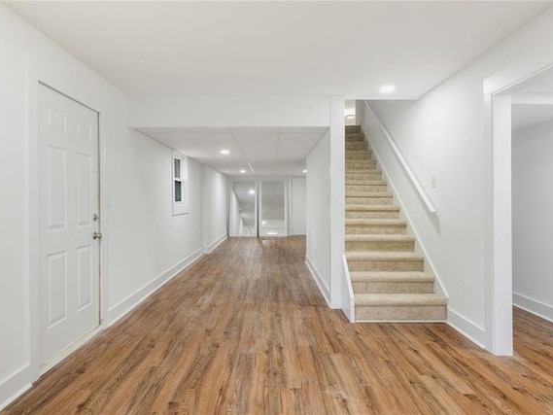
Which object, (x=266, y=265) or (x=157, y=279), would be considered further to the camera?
(x=266, y=265)

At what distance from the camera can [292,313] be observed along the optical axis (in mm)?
3188

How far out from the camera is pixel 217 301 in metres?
3.55

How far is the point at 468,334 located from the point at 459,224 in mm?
999

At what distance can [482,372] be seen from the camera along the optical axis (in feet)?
6.91

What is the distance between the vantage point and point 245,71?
2629 millimetres

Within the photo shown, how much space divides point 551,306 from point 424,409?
7.85ft

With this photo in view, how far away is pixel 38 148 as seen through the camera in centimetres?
197

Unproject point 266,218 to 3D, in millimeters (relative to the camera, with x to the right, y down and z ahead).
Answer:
(-364, 387, 10432)

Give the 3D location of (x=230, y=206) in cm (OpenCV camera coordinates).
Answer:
(-160, -3, 1001)

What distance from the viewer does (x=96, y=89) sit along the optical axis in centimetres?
266

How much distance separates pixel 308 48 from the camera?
225cm

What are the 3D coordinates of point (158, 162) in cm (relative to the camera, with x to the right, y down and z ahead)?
(-172, -65, 418)

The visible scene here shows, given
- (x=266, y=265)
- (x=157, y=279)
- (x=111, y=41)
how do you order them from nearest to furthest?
(x=111, y=41) < (x=157, y=279) < (x=266, y=265)

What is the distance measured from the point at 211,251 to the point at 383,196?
4.42 m

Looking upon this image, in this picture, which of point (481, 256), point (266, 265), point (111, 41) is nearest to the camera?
point (111, 41)

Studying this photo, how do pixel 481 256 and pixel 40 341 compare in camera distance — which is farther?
pixel 481 256

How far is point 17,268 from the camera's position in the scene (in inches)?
71.2

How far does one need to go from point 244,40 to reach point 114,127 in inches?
68.1

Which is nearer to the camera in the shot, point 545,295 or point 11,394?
point 11,394

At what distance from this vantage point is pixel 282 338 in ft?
8.51

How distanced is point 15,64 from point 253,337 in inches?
105

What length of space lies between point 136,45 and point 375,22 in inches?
68.0
